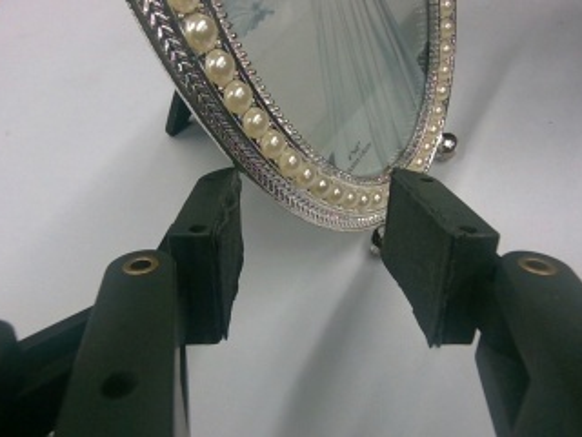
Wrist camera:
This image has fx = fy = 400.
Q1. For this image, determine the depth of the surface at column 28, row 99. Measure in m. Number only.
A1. 0.231

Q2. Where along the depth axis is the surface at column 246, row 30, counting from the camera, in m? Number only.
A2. 0.107

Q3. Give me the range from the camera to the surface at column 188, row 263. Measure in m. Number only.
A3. 0.079

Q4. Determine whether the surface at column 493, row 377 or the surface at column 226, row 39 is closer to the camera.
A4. surface at column 493, row 377

